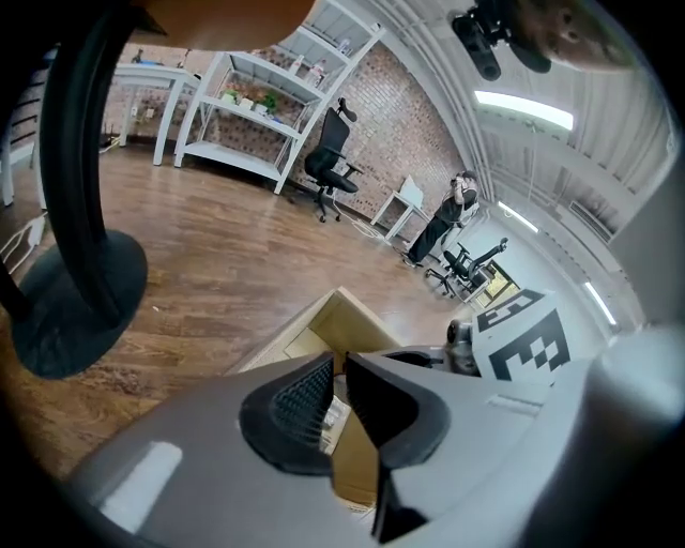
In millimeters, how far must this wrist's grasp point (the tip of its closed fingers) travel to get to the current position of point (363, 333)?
396

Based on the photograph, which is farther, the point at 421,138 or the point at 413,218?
the point at 413,218

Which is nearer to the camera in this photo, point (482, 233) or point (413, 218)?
point (413, 218)

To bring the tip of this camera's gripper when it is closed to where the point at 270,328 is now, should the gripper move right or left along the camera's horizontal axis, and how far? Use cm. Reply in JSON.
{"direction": "left", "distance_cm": 24.8}

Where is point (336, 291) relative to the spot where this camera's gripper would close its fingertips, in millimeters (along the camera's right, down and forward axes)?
(-32, 5, 363)

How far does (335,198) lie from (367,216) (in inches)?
30.62

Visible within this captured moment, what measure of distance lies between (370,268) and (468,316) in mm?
2200

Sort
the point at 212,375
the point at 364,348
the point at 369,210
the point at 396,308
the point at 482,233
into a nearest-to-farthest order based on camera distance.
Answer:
the point at 212,375 < the point at 364,348 < the point at 396,308 < the point at 369,210 < the point at 482,233

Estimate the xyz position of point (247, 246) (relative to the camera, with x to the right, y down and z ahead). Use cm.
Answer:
(-46.1, -12.1, 69.6)

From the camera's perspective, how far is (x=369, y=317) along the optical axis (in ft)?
1.510

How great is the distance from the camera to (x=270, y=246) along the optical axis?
0.797 m

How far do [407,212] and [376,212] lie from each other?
63.8cm

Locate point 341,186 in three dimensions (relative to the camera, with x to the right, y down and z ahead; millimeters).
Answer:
(-26, -832, 1462)

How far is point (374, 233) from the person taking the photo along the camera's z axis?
2.482 meters

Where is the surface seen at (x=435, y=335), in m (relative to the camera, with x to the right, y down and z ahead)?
(0.703, 0.496, 1.111)

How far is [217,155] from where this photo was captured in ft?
3.178

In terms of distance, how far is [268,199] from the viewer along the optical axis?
49.00 inches

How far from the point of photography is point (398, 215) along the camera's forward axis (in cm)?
321.8

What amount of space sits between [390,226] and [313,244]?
2.691 metres

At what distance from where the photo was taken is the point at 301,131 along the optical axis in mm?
1534

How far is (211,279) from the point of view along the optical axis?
466 mm

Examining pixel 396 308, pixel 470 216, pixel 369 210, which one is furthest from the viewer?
pixel 369 210

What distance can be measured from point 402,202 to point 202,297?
10.607ft

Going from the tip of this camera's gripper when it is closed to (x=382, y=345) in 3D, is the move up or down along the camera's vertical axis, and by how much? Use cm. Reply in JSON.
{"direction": "down", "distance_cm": 17.3}

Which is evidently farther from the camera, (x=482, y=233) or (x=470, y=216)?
(x=482, y=233)

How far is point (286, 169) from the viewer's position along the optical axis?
1342 mm

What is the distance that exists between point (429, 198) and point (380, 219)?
4.294 feet
